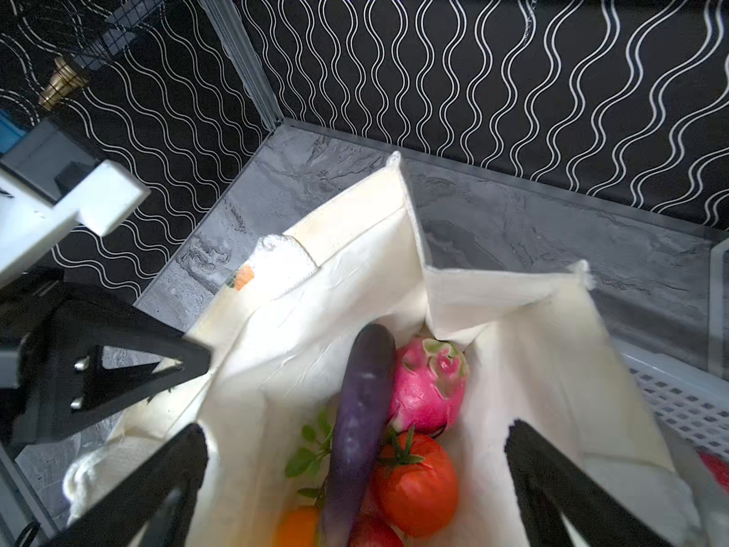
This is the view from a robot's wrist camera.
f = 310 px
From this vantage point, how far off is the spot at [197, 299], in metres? Roughly 0.513 m from the viewpoint.
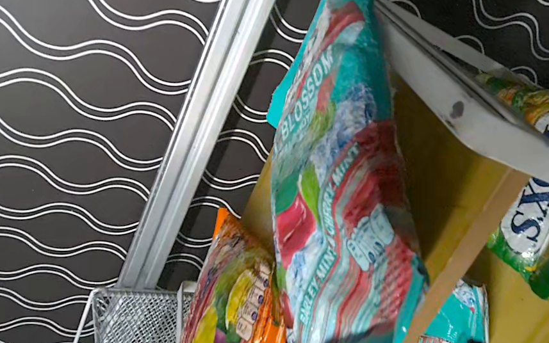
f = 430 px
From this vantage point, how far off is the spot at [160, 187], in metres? Roughly 0.380 m from the viewpoint.
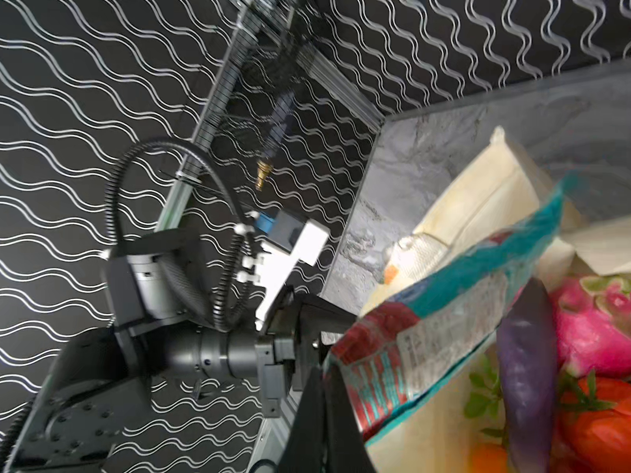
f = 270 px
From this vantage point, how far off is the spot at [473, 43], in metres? Roughly 0.447 m from the viewpoint.
